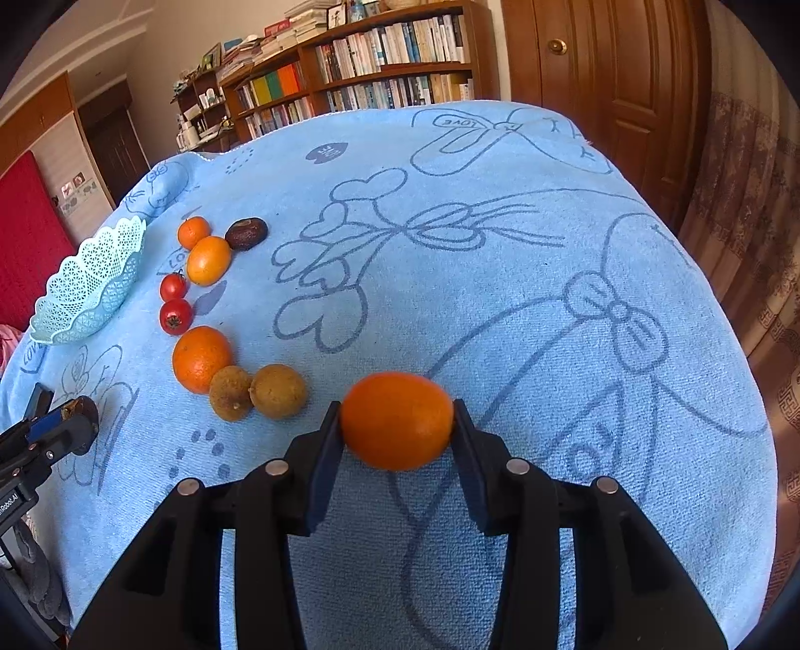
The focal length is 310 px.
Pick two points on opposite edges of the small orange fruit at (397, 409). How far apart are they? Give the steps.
Physical size ≈ 3.6 cm
Edge pixels: (389, 470), (402, 372)
Size in the image = √((402 - 389)² + (470 - 372)²) = 99 px
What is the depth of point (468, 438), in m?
0.089
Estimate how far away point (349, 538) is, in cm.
9.8
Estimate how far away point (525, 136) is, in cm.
28.8
